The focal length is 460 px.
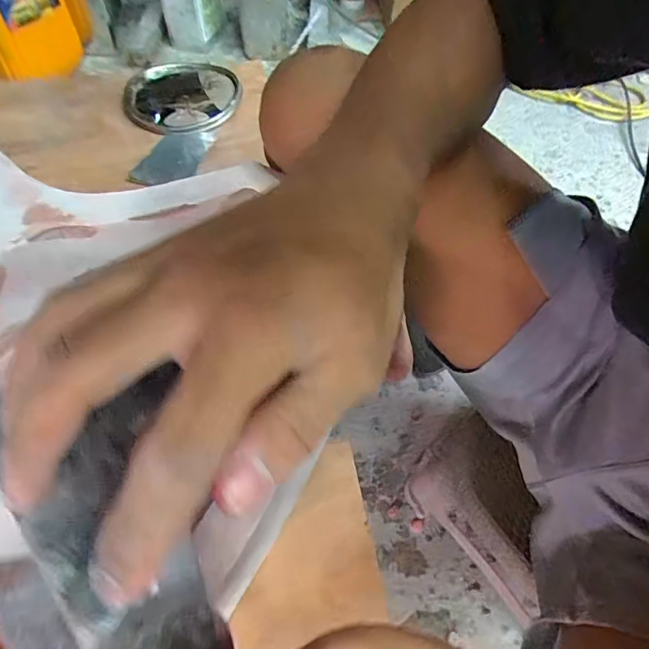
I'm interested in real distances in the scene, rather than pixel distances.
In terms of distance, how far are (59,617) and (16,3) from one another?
1.39 meters

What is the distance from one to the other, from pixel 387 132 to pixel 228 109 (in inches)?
16.27

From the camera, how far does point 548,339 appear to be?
0.38 m

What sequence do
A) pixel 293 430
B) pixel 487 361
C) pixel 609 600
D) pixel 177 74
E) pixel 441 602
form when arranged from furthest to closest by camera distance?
1. pixel 177 74
2. pixel 441 602
3. pixel 487 361
4. pixel 609 600
5. pixel 293 430

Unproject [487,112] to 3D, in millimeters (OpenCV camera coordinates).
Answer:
(106, -137, 299)

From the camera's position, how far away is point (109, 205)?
351 mm

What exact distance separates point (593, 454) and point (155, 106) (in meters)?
0.64

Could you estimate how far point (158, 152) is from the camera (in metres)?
0.57

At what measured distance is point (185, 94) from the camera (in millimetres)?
629

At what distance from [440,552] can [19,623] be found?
55.7 centimetres

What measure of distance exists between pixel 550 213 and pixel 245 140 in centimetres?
40.4

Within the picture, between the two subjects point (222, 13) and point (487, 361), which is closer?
point (487, 361)

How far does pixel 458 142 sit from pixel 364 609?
0.33m

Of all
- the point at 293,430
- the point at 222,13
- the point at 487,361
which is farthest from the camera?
the point at 222,13

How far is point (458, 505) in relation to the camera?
0.49 m

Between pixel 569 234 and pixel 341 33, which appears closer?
pixel 569 234

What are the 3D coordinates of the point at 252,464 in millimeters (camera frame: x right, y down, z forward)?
(-22, 42, 139)

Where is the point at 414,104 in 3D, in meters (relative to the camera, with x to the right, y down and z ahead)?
(0.053, -0.130, 0.272)

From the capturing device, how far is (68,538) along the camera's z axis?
0.14m

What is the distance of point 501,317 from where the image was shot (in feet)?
1.25

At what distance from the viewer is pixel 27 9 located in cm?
105.3

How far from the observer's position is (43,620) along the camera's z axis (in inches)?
5.04

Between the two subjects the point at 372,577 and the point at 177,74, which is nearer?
the point at 372,577
